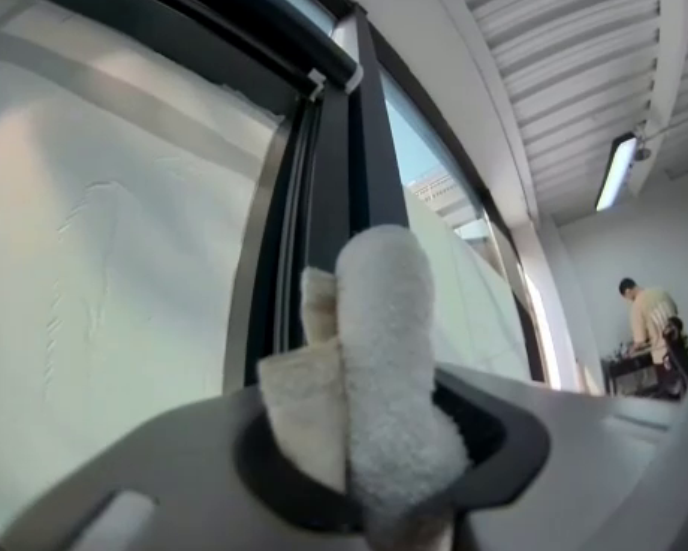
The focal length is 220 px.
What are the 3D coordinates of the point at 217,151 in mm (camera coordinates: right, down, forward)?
(-132, -121, 198)

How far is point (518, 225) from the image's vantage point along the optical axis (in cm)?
199.2

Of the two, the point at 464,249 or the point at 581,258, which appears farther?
the point at 581,258

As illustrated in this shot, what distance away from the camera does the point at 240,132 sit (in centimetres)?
21.6

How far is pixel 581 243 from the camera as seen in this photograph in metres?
1.859

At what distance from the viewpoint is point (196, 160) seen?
182mm

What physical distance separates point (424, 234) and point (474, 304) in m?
0.305

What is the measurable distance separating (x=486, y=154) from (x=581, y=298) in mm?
1947

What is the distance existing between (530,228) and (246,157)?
270.4 cm

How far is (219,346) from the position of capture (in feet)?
0.584

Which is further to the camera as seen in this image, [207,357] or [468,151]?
[468,151]

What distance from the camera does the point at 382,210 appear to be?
15.1cm

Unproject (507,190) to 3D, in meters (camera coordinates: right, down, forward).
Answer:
(1.405, -0.715, 1.551)

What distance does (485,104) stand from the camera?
0.906 meters

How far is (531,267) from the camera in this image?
5.984 feet

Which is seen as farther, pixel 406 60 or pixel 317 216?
pixel 406 60

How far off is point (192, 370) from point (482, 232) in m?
1.735

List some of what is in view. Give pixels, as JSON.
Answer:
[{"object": "cloth", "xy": [379, 367]}]
